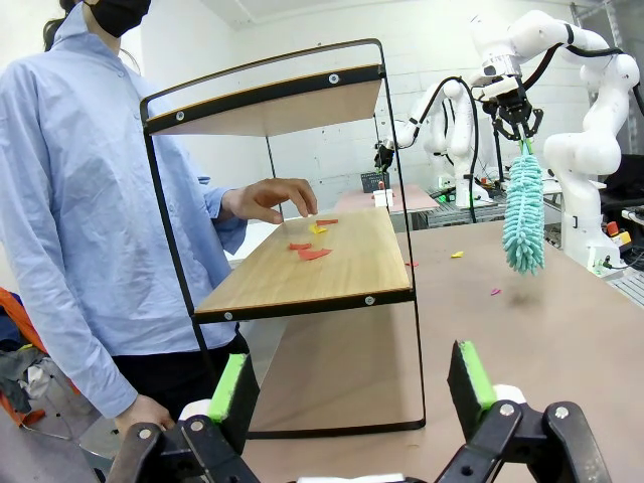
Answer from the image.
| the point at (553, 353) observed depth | 394mm |
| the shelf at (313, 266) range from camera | 392mm |
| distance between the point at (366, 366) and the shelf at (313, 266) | 172mm |
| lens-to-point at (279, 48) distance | 3339mm |
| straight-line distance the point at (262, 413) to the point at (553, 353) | 379mm |
